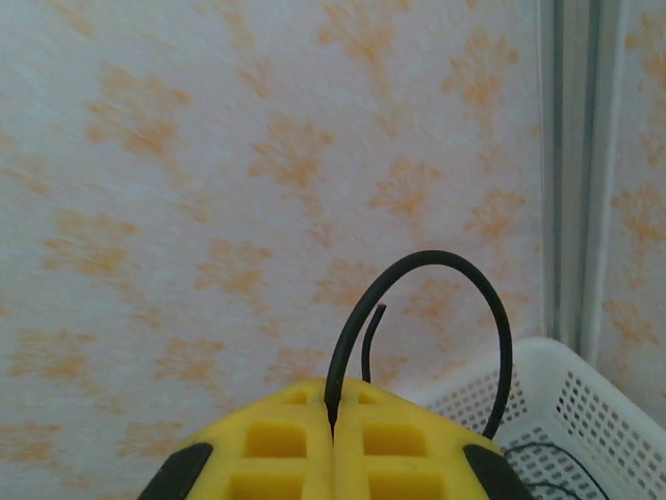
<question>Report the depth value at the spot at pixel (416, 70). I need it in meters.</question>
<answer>It's about 0.27 meters away.</answer>
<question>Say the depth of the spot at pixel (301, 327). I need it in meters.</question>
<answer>Around 0.35 meters.</answer>
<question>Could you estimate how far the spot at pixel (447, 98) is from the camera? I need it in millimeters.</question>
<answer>284 millimeters.</answer>
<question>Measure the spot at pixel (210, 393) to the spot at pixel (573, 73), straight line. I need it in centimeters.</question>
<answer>Best guess: 37 centimeters.</answer>
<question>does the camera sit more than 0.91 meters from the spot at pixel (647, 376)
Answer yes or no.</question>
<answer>No</answer>
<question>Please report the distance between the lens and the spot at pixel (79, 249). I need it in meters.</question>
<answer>0.26 meters.</answer>
